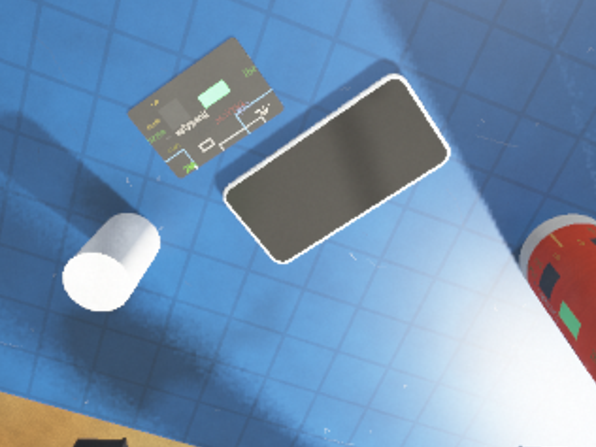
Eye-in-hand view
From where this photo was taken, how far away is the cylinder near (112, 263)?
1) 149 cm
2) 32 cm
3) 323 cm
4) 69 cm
2) 32 cm
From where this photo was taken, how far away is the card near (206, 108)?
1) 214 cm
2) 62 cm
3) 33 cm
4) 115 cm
3) 33 cm
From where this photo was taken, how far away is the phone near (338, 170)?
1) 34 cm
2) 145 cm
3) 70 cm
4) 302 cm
1) 34 cm
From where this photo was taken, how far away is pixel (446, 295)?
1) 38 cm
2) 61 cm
1) 38 cm
